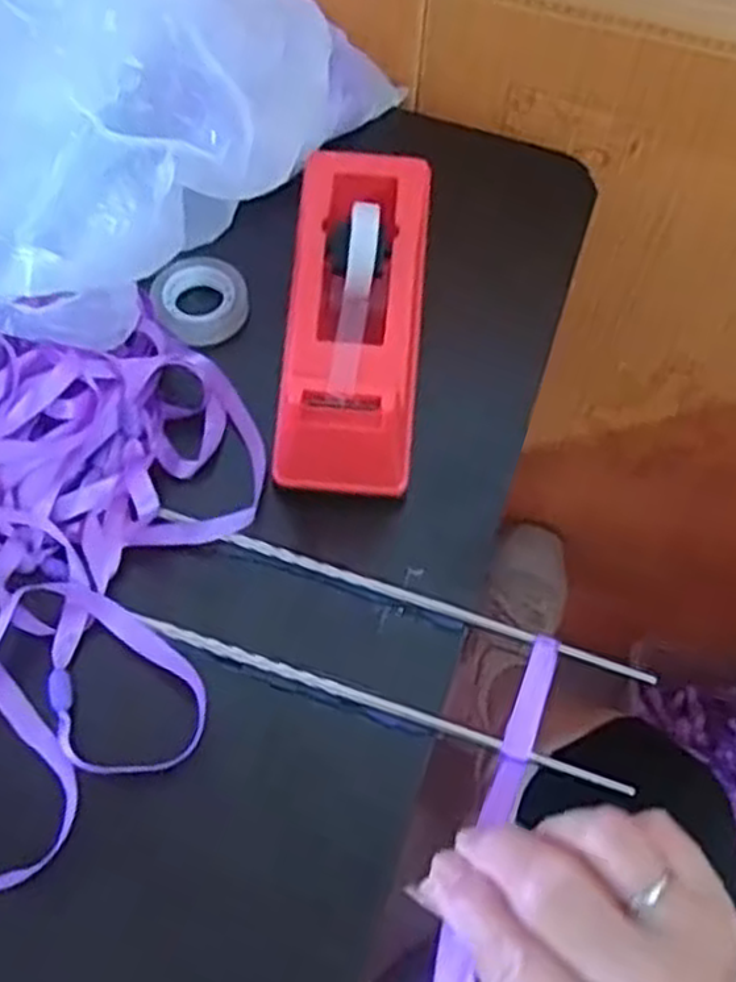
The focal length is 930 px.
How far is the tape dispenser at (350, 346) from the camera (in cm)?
42.6
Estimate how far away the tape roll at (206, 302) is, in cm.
47.1
